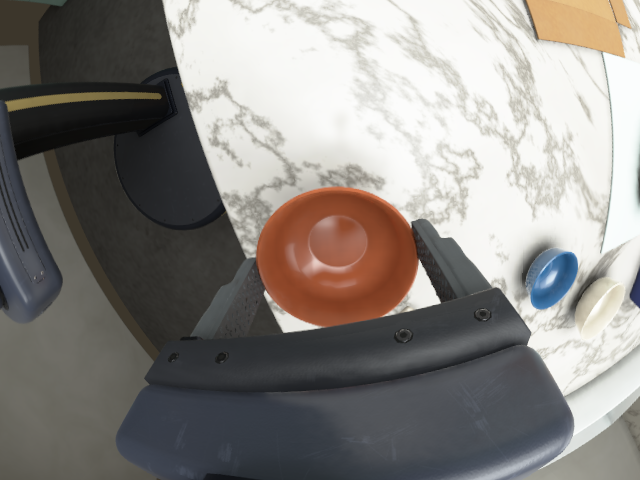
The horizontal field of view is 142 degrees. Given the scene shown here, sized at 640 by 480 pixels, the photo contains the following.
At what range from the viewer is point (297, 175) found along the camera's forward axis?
222 millimetres

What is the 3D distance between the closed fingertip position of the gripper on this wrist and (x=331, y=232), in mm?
25

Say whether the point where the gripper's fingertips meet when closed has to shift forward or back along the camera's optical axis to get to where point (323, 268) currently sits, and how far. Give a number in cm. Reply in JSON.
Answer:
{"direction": "forward", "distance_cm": 3.3}

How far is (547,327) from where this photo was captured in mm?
283

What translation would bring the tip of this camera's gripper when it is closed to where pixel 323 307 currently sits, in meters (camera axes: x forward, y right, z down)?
(0.023, -0.007, 0.039)

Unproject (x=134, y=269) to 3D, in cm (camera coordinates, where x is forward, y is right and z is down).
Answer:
(128.4, -112.4, 17.9)

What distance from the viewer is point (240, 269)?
0.15 meters

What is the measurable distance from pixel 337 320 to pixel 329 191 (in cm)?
9.0

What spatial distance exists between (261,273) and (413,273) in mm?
91

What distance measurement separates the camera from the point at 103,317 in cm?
135.0

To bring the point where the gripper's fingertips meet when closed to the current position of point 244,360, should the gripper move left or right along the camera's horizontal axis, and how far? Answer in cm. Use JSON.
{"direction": "left", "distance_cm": 3.0}

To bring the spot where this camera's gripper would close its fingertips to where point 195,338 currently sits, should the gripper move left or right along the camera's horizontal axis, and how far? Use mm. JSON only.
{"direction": "left", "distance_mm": 60}

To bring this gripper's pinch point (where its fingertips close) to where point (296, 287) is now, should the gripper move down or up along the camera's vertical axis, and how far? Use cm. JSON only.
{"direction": "down", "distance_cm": 2.5}

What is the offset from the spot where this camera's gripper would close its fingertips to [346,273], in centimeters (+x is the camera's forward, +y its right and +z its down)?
(3.2, 1.0, 1.6)

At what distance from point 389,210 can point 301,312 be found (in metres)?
0.09

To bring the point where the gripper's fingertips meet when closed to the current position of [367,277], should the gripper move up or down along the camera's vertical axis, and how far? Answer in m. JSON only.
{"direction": "down", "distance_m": 0.019}

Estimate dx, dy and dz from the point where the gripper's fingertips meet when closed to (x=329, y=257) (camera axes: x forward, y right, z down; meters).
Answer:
(0.030, -0.002, 0.004)

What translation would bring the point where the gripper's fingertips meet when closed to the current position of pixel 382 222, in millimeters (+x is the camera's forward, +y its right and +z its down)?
(8, 31, -20)

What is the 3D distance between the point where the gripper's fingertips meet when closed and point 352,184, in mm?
89

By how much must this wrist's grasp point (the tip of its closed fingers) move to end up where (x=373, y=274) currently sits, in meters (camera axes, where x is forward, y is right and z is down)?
(0.026, 0.029, 0.016)
